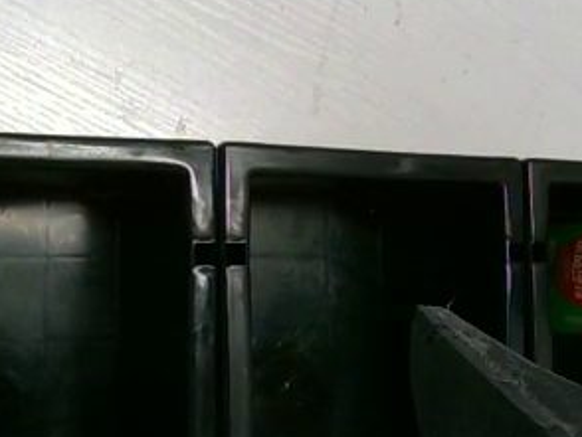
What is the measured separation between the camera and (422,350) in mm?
141

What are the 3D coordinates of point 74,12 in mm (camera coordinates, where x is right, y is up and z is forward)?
(-85, 80, 298)

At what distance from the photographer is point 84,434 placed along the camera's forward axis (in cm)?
29.0

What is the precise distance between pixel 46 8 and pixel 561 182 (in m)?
0.206

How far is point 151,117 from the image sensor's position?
310mm

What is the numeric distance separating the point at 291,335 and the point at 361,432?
55mm

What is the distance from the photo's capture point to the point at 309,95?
0.344m

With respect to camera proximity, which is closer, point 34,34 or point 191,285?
point 191,285

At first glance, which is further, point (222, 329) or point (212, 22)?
point (212, 22)

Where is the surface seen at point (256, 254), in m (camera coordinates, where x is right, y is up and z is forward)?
(-0.015, -0.015, 0.326)

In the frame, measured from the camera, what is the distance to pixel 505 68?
0.395 meters

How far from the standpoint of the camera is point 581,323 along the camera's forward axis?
31.9cm

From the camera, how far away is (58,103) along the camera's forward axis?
0.962ft

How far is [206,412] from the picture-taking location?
232 millimetres

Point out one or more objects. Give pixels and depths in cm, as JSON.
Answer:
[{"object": "tray", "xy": [6, 143], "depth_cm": 20.7}]

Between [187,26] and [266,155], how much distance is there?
102 mm

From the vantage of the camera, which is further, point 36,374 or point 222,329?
point 36,374

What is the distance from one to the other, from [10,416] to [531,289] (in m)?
0.197
